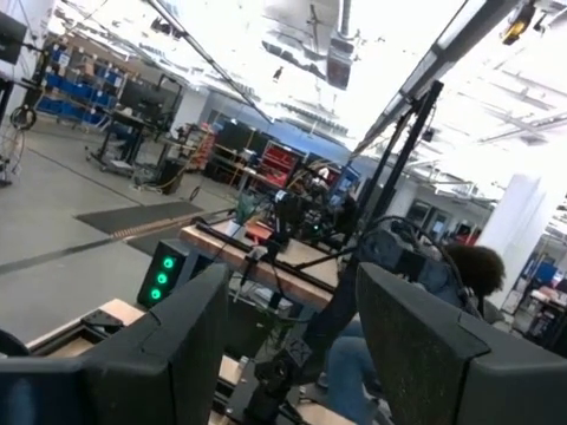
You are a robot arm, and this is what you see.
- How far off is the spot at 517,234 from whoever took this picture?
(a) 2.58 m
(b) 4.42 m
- (b) 4.42 m
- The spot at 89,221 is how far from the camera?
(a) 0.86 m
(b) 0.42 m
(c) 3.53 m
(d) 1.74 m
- (c) 3.53 m
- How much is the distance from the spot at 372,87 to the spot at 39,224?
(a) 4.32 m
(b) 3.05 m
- (a) 4.32 m
